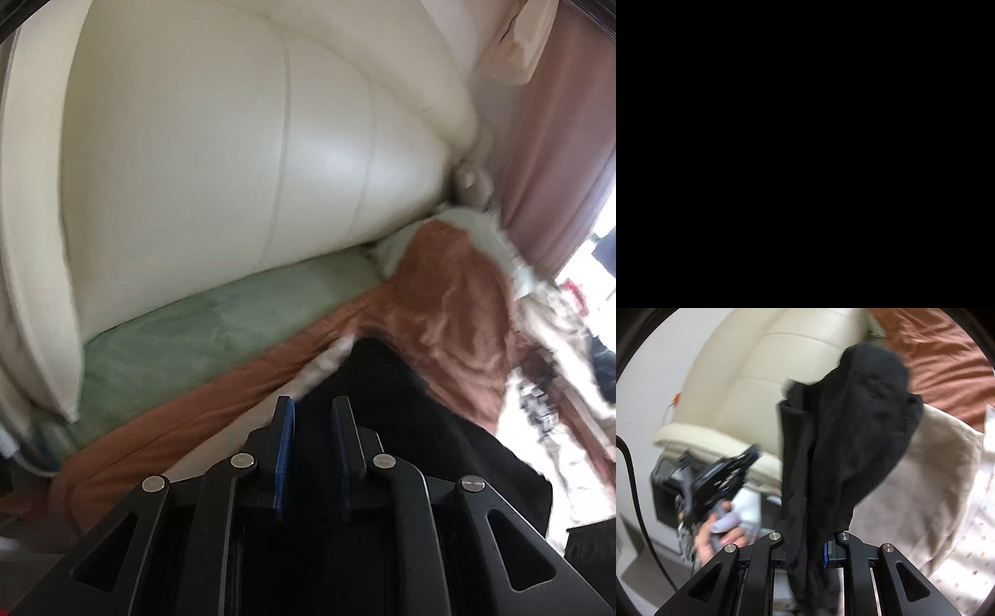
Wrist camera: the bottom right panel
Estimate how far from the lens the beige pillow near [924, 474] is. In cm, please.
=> 15.1
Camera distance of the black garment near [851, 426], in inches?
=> 3.4
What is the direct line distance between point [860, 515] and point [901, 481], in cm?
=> 9.2
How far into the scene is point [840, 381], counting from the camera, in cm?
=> 9.5
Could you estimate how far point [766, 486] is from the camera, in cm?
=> 50.4
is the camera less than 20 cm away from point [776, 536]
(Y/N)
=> Y.
